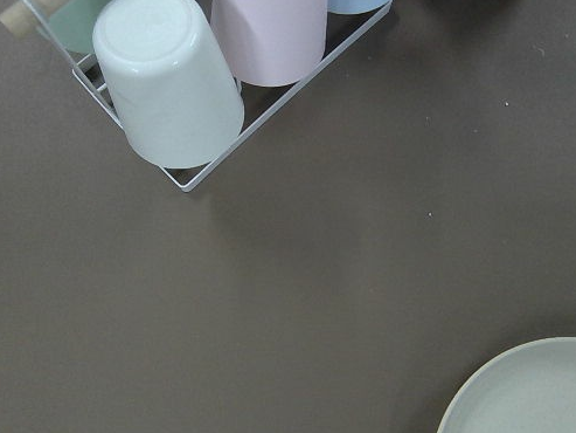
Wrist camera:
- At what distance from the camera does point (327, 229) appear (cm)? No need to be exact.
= 41
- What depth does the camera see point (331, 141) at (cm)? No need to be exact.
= 43
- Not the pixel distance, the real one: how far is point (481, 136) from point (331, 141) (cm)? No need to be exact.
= 12
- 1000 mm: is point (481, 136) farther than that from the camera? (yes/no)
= no
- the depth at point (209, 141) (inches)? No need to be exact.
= 13
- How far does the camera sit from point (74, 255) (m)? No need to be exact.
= 0.41
